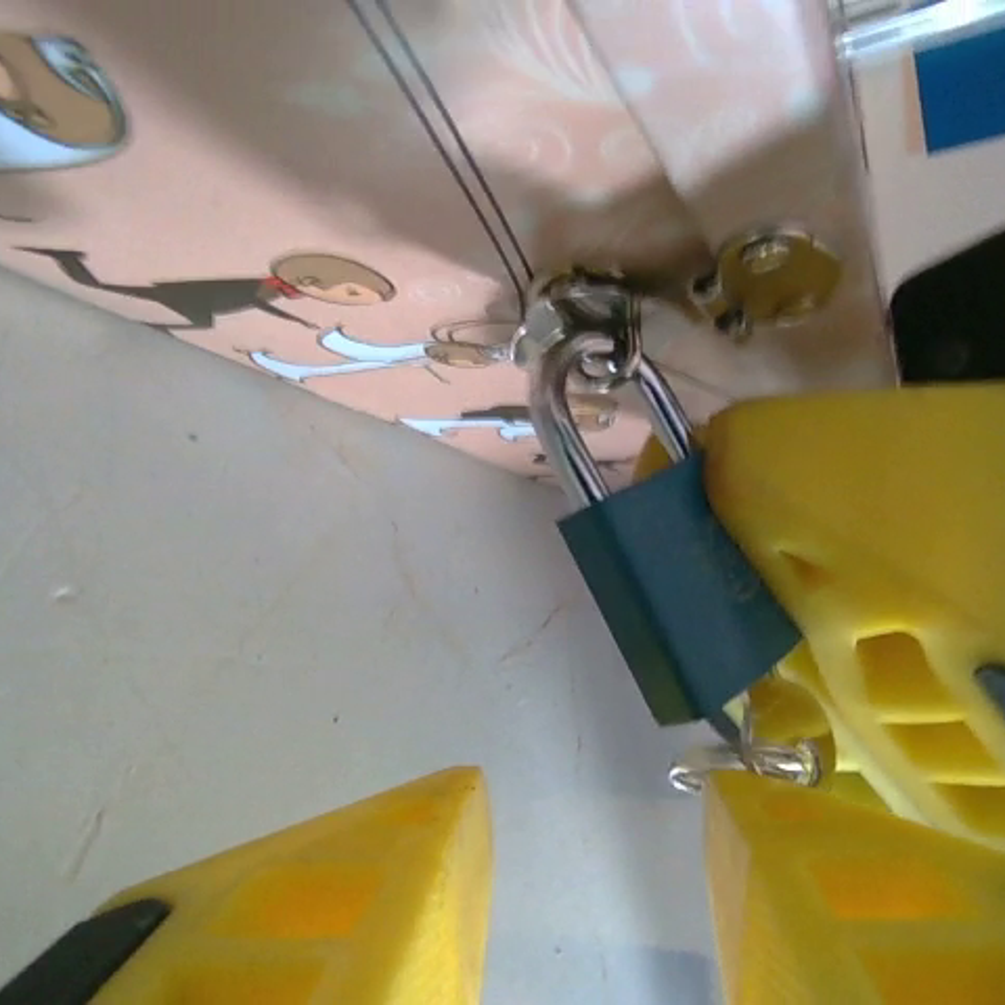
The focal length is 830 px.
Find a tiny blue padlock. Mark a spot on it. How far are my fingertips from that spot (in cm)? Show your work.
Where the fingertips would meet: at (598, 807), depth ≈ 9.4 cm
Tiny blue padlock: at (673, 597), depth ≈ 8.5 cm
Forward = object depth − fingertip depth = 8.5 − 9.4 = -0.9 cm
Right of the fingertips ≈ 0.8 cm
Down from the fingertips ≈ -2.5 cm
Straight-line distance = √(forward² + right² + down²) = √((-0.9)² + 0.8² + (-2.5)²) = 2.8 cm
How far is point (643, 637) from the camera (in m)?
0.09
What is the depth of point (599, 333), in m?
0.09
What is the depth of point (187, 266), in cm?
8.7
